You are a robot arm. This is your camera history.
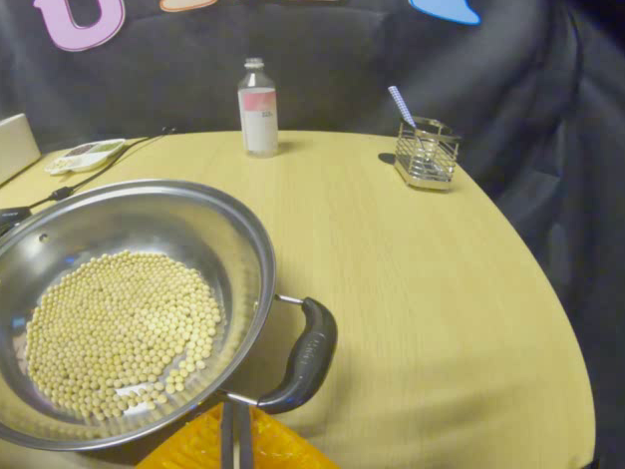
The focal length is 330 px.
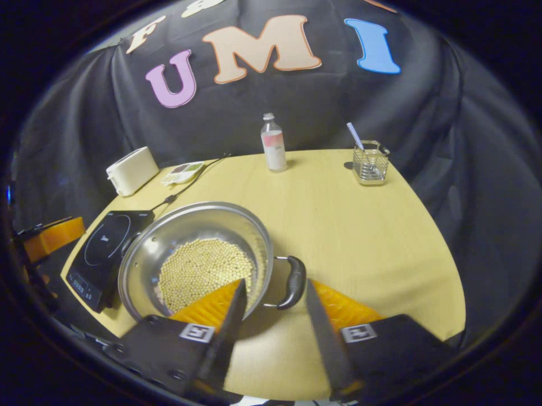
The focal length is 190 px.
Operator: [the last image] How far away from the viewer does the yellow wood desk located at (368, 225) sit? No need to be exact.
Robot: 317mm.
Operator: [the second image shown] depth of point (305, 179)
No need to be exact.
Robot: 489mm.
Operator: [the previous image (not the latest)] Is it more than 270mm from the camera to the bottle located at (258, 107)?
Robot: Yep.
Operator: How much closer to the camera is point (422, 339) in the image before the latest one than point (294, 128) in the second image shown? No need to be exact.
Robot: 369mm.
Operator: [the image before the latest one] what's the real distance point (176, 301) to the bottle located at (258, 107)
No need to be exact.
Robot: 381mm.
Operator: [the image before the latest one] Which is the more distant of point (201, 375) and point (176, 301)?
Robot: Point (176, 301).
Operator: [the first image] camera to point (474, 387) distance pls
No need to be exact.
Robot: 209mm.
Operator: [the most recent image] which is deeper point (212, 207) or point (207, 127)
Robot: Point (207, 127).
